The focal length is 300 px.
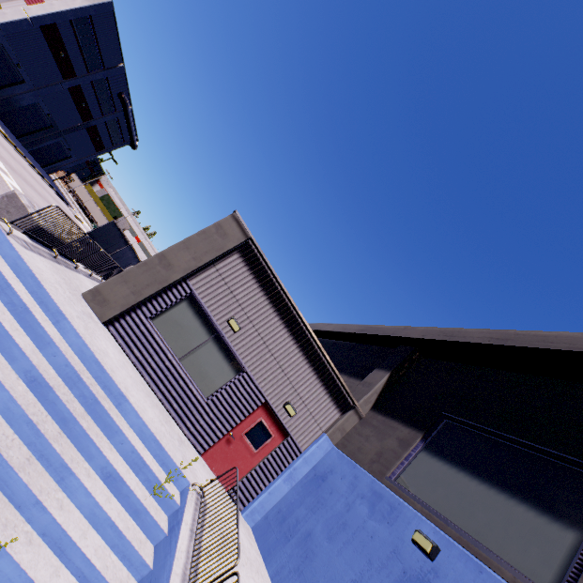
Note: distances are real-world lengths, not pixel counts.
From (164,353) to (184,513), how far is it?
4.38 m

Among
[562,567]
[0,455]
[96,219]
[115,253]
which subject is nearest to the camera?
[0,455]

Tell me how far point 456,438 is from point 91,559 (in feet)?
27.2

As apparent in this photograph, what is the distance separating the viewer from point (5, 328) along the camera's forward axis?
468 cm

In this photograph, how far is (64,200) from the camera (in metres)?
45.2

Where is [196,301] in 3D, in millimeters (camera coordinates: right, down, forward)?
(-2988, 325, 9422)

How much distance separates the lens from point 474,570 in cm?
545

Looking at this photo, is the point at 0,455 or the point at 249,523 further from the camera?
the point at 249,523

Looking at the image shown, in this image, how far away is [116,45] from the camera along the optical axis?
33.5 meters

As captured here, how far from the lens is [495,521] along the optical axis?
6.05 m

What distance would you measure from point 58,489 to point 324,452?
25.9 ft

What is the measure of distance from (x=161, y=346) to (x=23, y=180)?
992 inches

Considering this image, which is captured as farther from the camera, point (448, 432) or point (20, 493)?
point (448, 432)

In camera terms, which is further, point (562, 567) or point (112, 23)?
point (112, 23)

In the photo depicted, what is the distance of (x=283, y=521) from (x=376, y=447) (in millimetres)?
3479

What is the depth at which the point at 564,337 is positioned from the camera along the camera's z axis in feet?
25.3

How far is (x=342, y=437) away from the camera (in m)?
10.6

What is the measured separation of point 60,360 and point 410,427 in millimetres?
9188

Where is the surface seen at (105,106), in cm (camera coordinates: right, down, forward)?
(-2557, -2541, 4095)

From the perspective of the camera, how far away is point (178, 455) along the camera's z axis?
22.6ft

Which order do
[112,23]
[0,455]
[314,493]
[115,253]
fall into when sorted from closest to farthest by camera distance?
[0,455] < [314,493] < [115,253] < [112,23]

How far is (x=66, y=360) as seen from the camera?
535cm

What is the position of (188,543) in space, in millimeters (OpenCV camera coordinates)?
(-1783, 4335, 5181)
